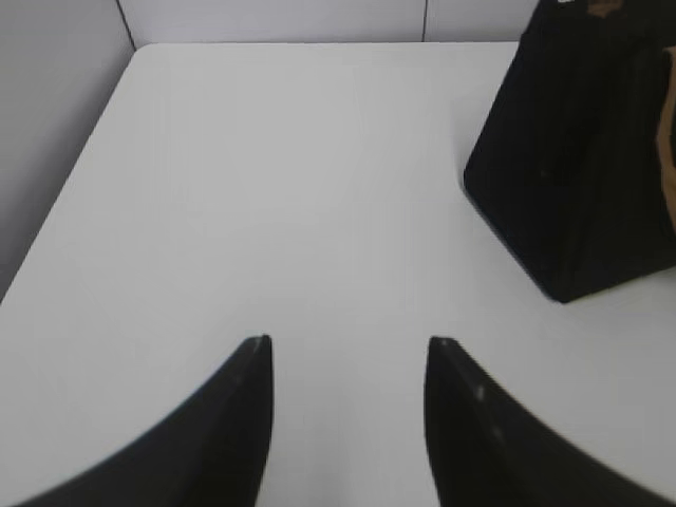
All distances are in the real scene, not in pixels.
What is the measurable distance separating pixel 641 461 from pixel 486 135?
0.25 m

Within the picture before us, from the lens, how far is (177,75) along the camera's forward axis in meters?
0.58

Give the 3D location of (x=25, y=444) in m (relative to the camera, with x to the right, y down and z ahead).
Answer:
(-0.184, 0.123, 0.309)

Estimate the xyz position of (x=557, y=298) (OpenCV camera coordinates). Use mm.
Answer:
(157, 45, 374)

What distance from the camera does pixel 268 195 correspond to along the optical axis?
452 mm

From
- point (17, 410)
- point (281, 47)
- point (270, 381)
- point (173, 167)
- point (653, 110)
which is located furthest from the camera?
point (281, 47)

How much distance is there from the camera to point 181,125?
1.712ft

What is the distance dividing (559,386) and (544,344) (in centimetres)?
3.0

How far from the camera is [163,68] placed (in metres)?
0.59

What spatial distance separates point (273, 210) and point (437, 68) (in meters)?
0.28

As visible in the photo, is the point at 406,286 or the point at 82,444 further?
the point at 406,286

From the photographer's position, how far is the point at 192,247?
413 millimetres

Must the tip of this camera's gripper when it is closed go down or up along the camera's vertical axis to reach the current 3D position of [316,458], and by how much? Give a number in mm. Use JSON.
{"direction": "down", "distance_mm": 98}

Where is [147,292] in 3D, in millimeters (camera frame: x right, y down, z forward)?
(-140, 41, 384)

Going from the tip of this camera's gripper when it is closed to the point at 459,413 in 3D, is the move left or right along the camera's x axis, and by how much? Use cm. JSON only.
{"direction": "right", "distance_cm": 1.9}

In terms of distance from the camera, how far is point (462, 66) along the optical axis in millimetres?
596

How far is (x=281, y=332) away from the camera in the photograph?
0.36 metres

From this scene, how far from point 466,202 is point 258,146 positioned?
202 millimetres

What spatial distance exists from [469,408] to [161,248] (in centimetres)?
36.4

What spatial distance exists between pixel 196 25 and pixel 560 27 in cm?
45.7

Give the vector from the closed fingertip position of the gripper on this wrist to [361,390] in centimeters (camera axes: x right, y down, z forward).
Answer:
(1.3, 6.7, 21.1)

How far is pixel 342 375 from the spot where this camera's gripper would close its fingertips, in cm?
22.6

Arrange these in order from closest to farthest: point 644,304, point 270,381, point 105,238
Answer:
point 270,381
point 644,304
point 105,238

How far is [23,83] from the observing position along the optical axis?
456 millimetres

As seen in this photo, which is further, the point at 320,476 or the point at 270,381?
the point at 320,476

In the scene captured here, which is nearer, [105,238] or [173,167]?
[105,238]

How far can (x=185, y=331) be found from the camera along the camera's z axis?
0.36 meters
